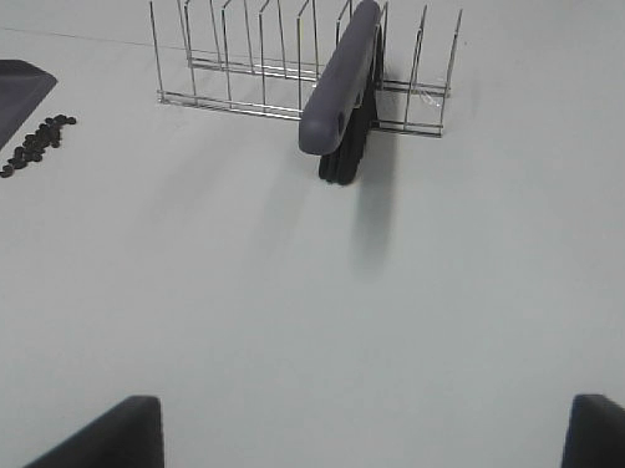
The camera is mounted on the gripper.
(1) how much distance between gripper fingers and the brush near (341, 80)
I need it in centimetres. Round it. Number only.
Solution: 38
